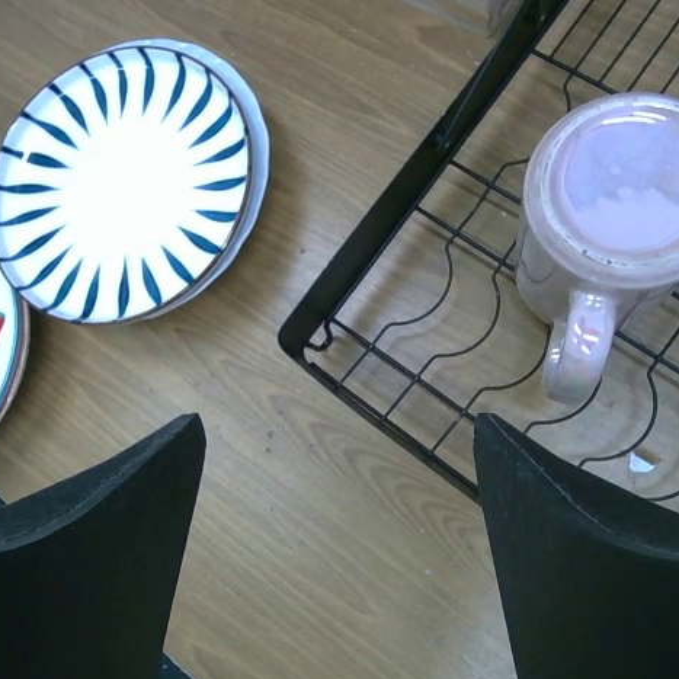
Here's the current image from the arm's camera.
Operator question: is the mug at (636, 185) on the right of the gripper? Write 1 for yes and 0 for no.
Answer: 1
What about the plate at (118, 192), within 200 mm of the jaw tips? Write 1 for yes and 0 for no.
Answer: 0
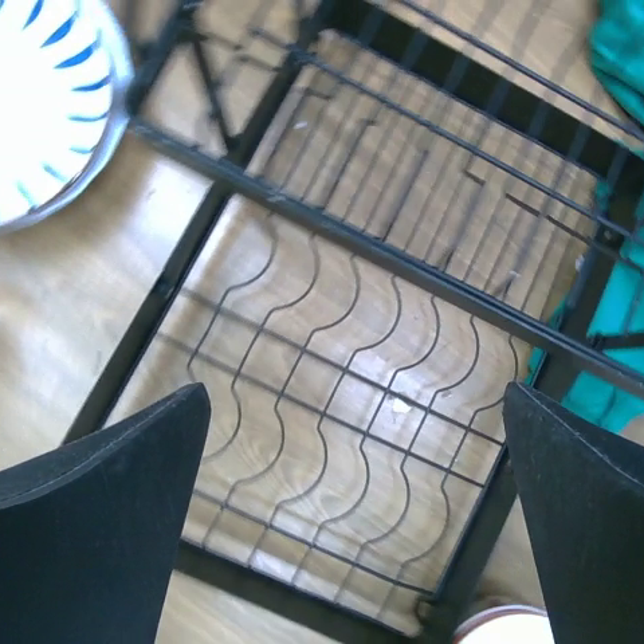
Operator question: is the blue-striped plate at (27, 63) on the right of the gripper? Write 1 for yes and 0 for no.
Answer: 0
